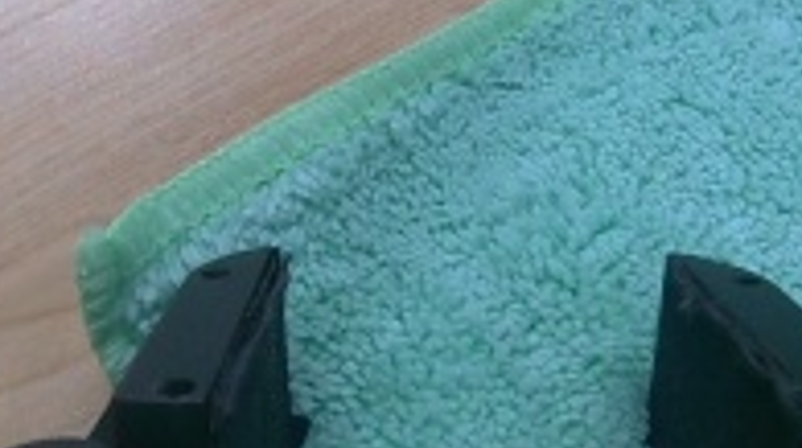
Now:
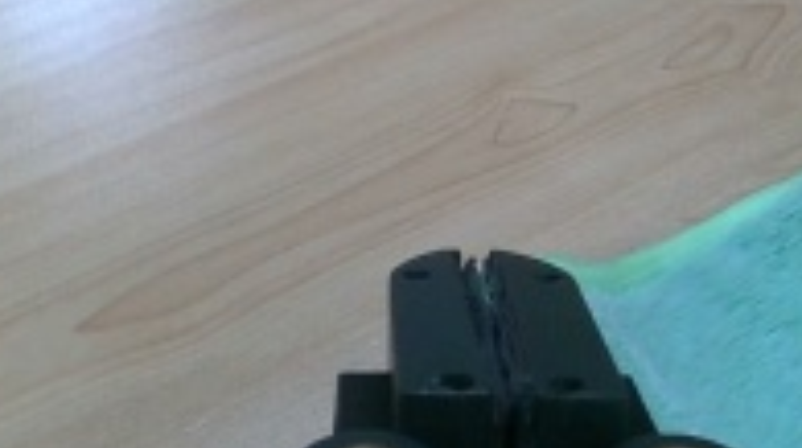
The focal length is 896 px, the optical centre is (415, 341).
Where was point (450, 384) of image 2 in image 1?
on the gripper
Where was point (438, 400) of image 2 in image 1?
on the gripper
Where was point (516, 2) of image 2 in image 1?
out of view
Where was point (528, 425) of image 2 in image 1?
on the gripper
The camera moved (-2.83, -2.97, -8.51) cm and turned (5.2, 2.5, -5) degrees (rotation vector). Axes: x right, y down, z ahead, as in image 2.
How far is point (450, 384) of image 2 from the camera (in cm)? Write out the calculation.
In image 1: it moves with the camera, so can't triangulate
Estimated depth ~ 8.8 cm
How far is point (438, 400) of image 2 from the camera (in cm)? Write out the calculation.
In image 1: it moves with the camera, so can't triangulate
Estimated depth ~ 8.5 cm
